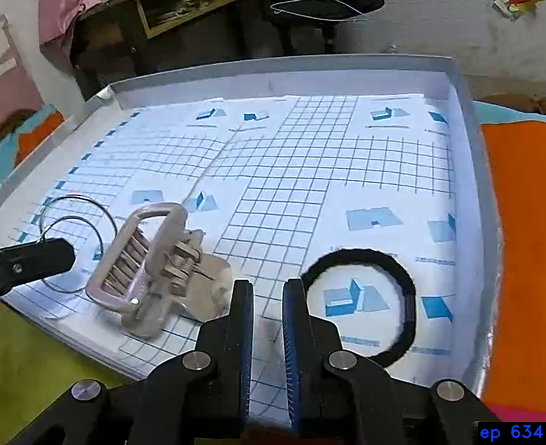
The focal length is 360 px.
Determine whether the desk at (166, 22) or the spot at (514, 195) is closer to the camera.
the spot at (514, 195)

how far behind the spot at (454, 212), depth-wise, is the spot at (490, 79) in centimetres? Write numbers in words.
one hundred thirty-seven centimetres

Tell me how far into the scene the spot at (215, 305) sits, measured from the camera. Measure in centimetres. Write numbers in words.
fifteen centimetres

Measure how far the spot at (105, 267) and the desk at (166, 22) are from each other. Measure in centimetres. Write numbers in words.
one hundred seven centimetres

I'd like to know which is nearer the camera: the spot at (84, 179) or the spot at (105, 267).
the spot at (105, 267)

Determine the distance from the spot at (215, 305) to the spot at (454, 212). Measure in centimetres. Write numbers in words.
twelve centimetres

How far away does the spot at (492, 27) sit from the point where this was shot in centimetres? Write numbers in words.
one hundred thirty-five centimetres

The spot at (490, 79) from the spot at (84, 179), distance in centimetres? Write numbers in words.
one hundred ninety-seven centimetres

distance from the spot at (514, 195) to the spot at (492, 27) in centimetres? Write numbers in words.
one hundred eighty-one centimetres

